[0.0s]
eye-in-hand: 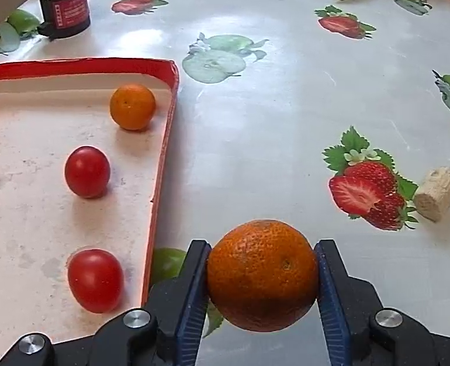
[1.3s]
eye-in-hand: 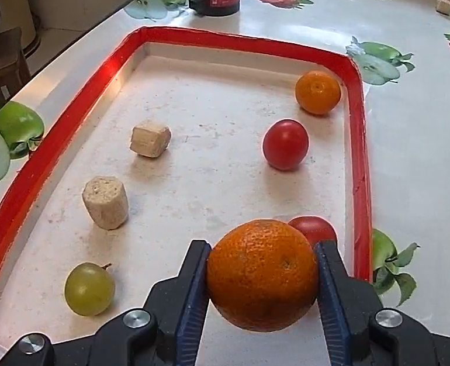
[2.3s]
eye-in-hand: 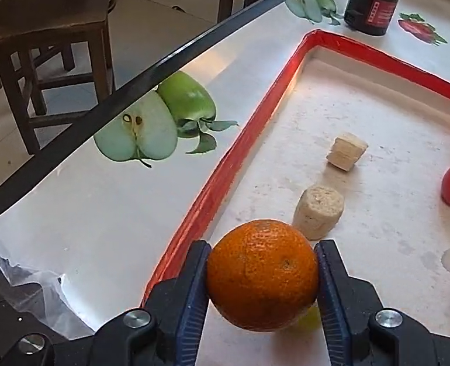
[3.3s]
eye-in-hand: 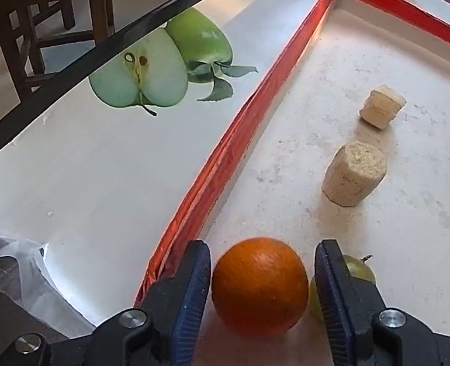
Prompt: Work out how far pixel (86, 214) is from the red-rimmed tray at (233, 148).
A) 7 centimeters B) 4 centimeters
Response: A

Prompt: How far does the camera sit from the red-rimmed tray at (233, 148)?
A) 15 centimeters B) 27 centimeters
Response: A

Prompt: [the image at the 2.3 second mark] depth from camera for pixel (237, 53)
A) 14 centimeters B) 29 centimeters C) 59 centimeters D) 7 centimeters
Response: B

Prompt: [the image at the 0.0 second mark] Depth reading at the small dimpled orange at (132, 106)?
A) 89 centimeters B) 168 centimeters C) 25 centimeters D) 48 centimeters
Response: C

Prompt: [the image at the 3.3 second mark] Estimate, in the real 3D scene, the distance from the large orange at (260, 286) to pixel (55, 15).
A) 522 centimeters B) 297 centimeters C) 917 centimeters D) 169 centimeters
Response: D

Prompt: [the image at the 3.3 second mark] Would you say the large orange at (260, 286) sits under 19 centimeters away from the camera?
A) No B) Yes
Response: B

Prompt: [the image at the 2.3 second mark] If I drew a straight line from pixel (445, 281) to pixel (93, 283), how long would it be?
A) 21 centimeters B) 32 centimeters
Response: A

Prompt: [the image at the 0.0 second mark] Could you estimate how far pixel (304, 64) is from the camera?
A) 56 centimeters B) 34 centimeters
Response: B

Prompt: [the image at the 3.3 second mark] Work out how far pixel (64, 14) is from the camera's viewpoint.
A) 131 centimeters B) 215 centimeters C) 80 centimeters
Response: A

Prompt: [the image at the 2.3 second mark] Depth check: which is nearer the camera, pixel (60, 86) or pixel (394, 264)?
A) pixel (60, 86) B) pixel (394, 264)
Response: B

